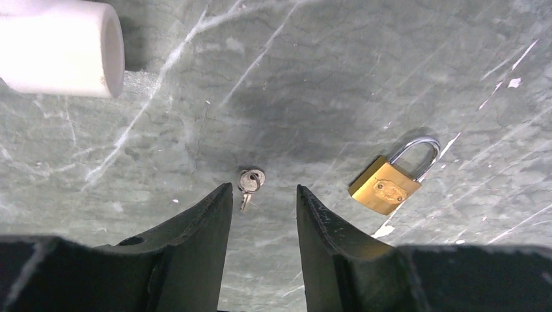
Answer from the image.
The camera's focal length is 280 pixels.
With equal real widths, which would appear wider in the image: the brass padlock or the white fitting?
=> the white fitting
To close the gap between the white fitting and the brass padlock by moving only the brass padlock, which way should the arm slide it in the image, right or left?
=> left
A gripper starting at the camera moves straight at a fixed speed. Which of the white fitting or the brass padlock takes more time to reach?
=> the brass padlock
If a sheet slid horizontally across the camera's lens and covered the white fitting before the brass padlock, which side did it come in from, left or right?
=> left
